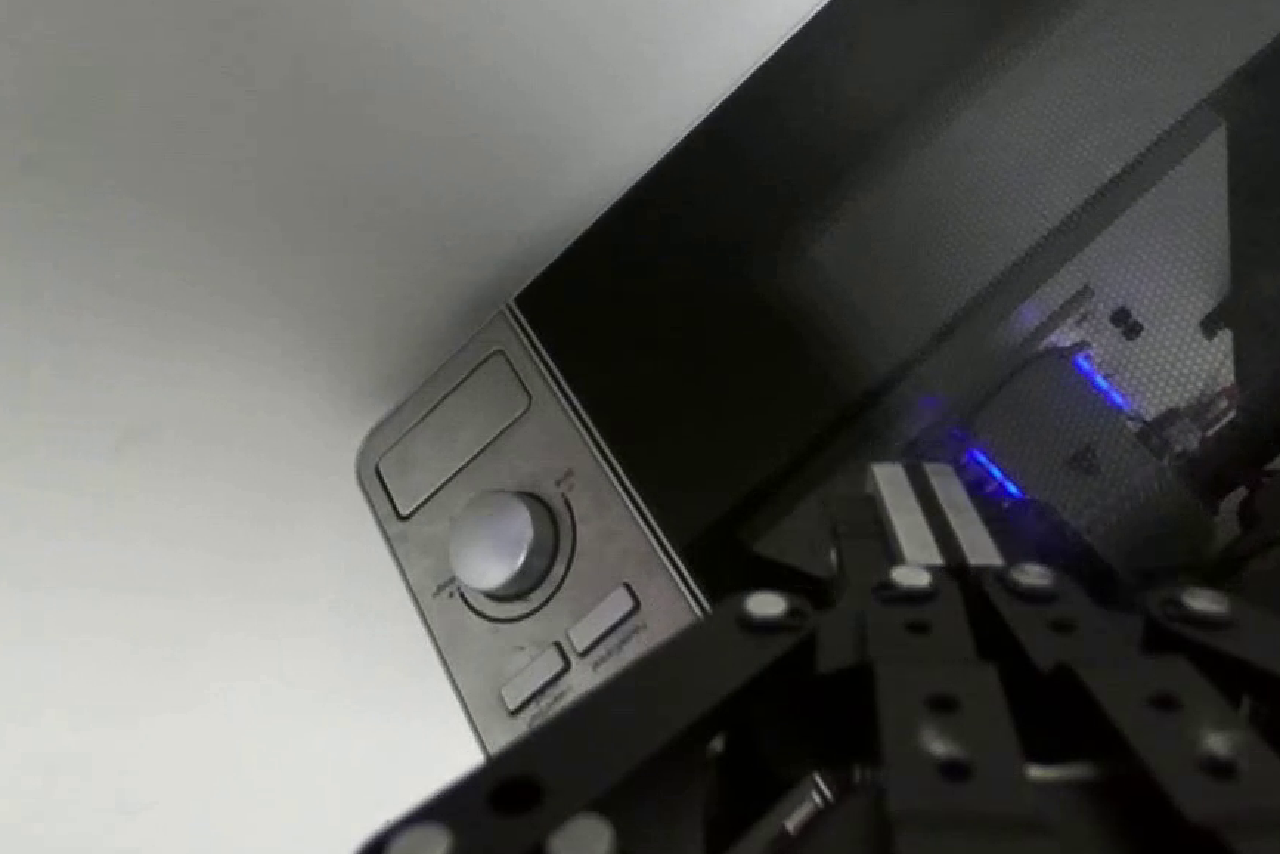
- is the large rectangular button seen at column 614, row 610 left or right of the microwave seen at column 1159, row 229 in this picture?
= left
- the spot where the microwave seen at column 1159, row 229 is: what camera-relative move (left/right, up/down, forward/back) gets the round knob seen at column 502, row 540 there? (in millimetres) Use signs: + is right and down and forward.
= +174, -83, -36
- Image-space vertical direction of the microwave seen at column 1159, row 229 relative to the large rectangular button: up or down?
= up
- Given a maximum jaw aperture of 76mm, is the round knob narrow enough to be grasped between the jaws? Write 1 for yes and 0 for no.
= 1
